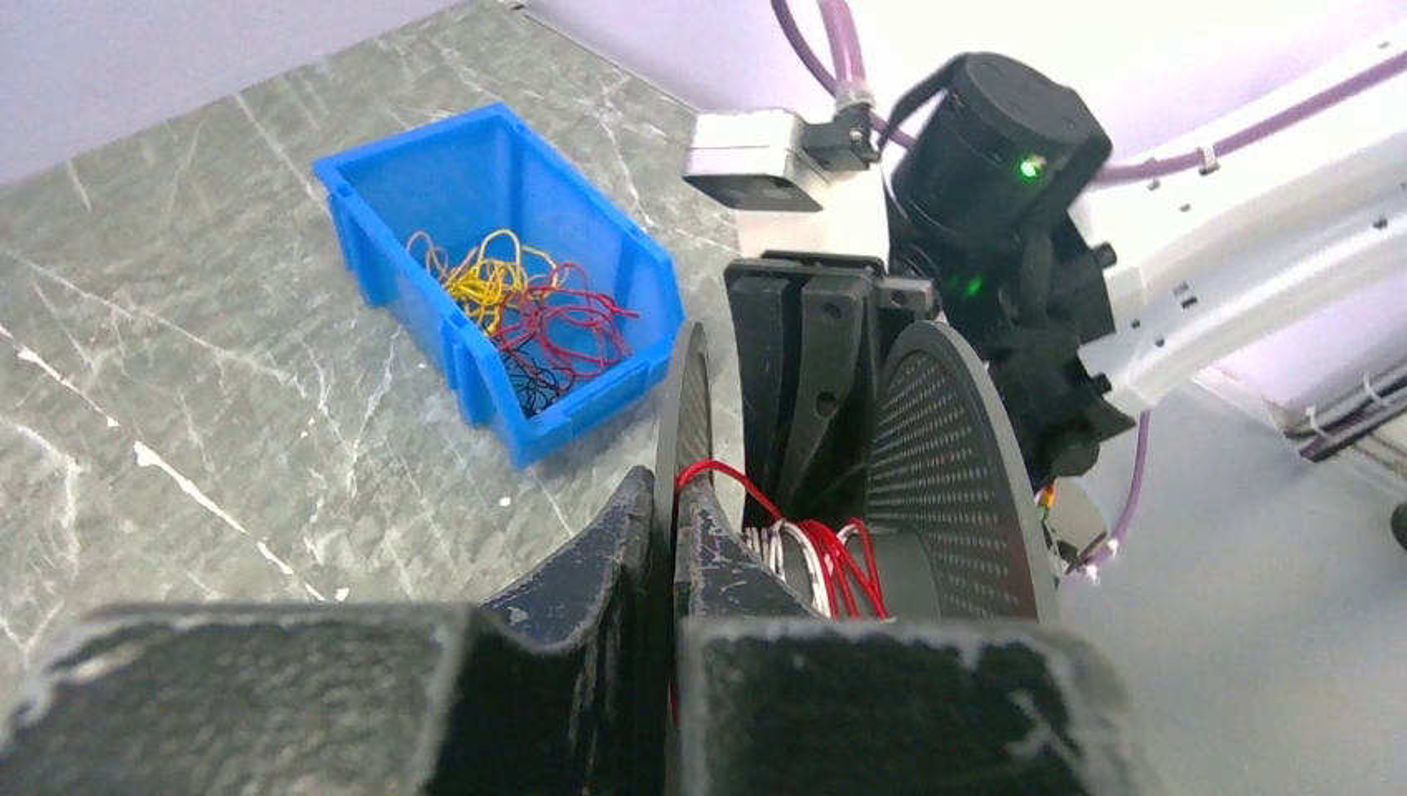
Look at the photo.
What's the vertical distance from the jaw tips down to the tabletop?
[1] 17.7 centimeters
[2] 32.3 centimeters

2

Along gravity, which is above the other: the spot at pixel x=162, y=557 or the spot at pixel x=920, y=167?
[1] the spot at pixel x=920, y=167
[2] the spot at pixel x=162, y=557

1

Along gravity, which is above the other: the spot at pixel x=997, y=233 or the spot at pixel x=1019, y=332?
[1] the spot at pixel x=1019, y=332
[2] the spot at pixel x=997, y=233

2

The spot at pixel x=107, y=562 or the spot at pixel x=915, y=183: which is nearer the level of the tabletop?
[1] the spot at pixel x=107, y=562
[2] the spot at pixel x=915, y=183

1

